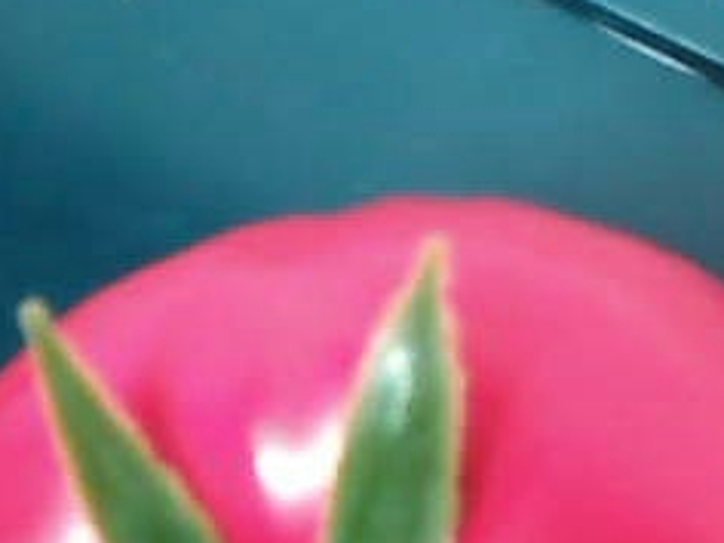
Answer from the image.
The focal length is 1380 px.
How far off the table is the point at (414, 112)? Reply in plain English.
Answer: Its height is 0.0 cm.
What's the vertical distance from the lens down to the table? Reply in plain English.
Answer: The camera is at 15.3 cm.
